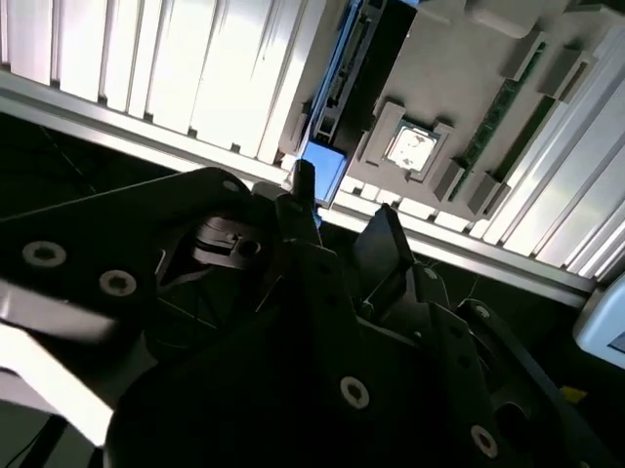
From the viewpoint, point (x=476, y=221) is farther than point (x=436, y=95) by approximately 0.058 m.
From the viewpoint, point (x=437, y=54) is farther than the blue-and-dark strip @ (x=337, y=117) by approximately 0.120 m.
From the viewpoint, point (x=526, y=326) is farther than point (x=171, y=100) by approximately 1.226 m.
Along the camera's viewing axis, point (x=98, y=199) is 0.081 m out.
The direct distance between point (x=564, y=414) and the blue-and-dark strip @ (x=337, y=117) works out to 0.141 m.
